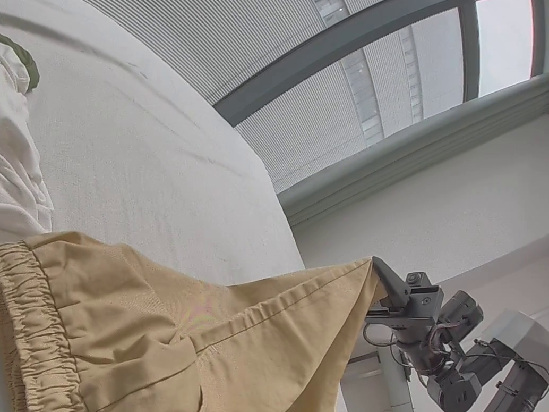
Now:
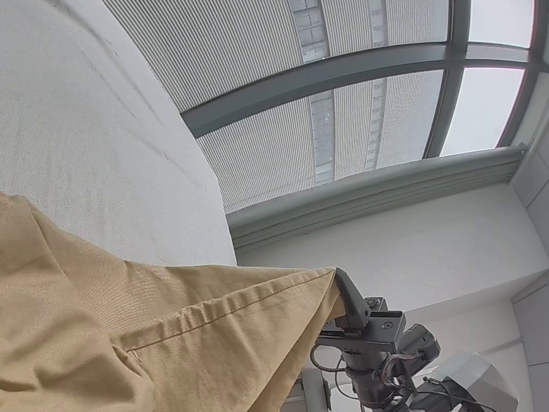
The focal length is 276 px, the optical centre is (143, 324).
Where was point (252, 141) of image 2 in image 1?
[291, 116]
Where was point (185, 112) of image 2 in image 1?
[219, 103]
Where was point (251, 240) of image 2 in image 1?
[308, 214]
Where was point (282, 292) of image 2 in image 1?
[325, 286]
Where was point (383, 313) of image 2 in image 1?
[422, 289]
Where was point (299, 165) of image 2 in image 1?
[343, 130]
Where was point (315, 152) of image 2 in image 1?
[358, 108]
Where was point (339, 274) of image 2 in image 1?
[375, 262]
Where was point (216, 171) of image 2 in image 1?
[262, 152]
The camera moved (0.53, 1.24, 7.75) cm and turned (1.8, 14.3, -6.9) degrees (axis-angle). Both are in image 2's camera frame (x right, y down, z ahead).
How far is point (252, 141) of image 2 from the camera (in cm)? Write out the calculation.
In image 1: (291, 116)
Lens distortion: too large to triangulate
Estimated depth ≈ 129.0 cm
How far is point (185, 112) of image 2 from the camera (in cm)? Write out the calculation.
In image 1: (219, 103)
Lens distortion: too large to triangulate
Estimated depth ≈ 120.0 cm
